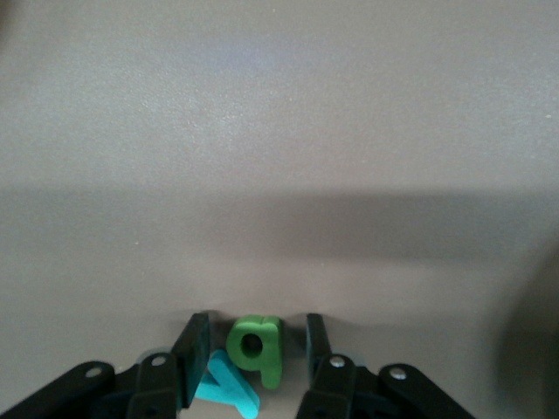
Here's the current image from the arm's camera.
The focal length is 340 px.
(1) How far would the fingers have to move in a straight line to touch the green letter located at <257, 347>? Use centimetres.
Solution: around 0.8 centimetres
